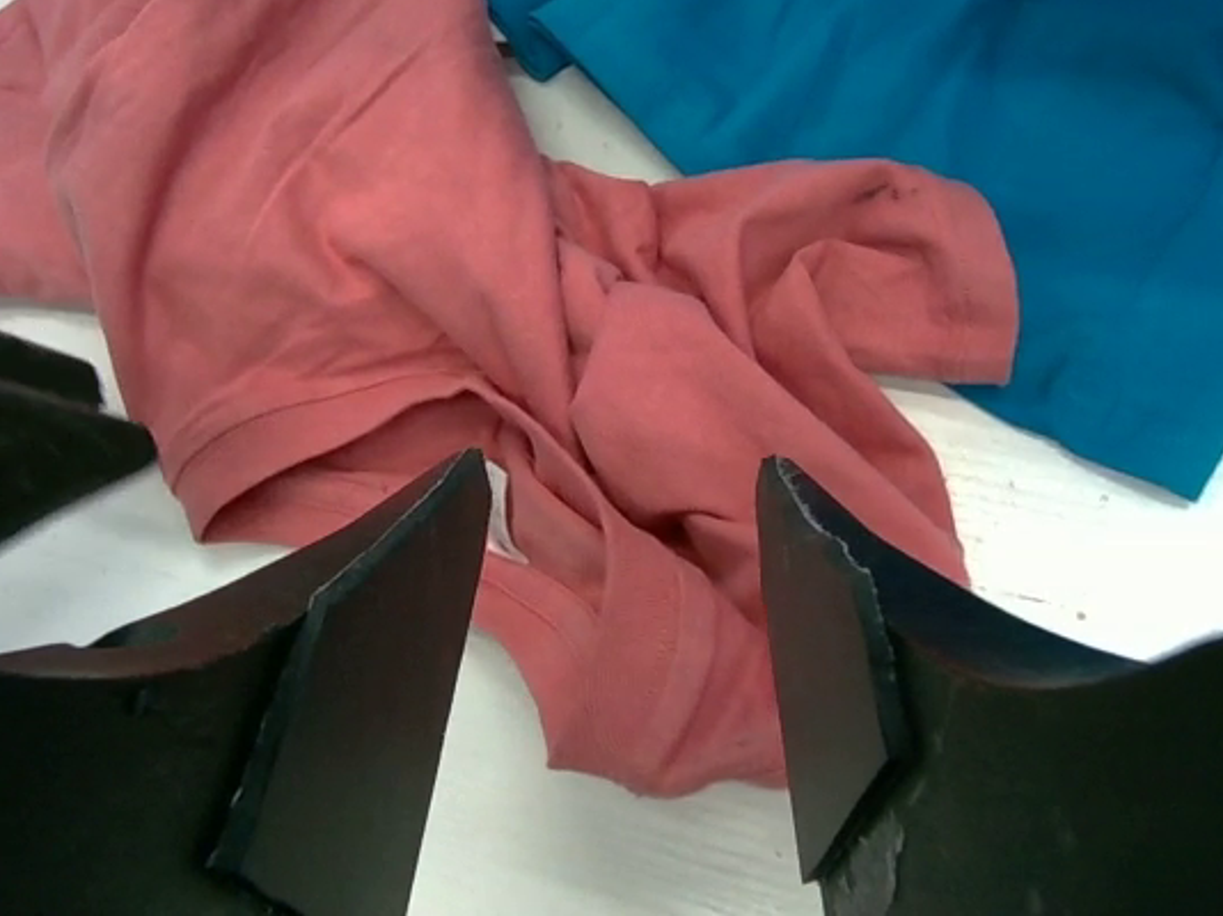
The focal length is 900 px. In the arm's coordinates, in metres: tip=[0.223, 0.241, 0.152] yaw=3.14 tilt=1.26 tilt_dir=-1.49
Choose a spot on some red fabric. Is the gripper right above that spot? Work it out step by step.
Red fabric: pixel (237, 131)
Where the gripper would land: (727, 571)
Gap right in the picture: about -0.160 m
Gap up in the picture: about 0.148 m
Picture right, in the arm's axes = (cos(yaw), sin(yaw)) = (cos(3.14), sin(3.14)) = (-1.000, 0.002)
Picture up, in the arm's axes = (-sin(yaw), cos(yaw)) = (-0.002, -1.000)
Move = gap right * picture right + gap up * picture up = -0.160 * (-1.000, 0.002) + 0.148 * (-0.002, -1.000) = (0.160, -0.148) m
Goal = tip + move = (0.223, 0.241) + (0.160, -0.148) = (0.383, 0.093) m
Distance to move = sqrt(0.160^2 + (-0.148)^2) = 0.218 m
Lined up (within 0.02 m)? 0.218 >= 0.02, so no
